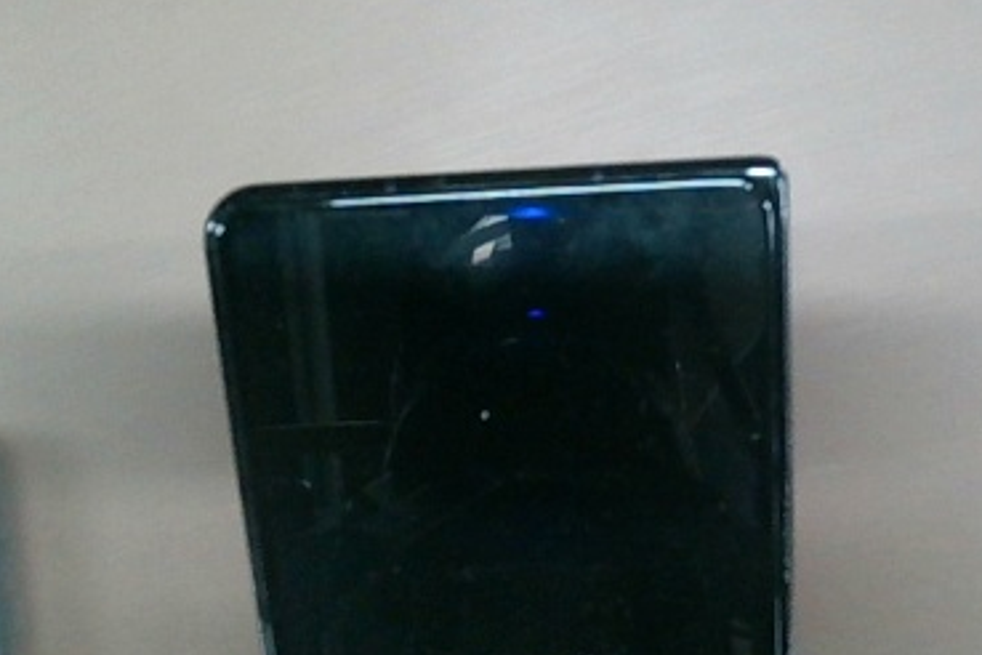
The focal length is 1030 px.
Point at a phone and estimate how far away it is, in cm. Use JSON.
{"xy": [509, 382], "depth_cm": 13.6}
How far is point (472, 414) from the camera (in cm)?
13.7
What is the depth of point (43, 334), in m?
0.180
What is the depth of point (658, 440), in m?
0.138
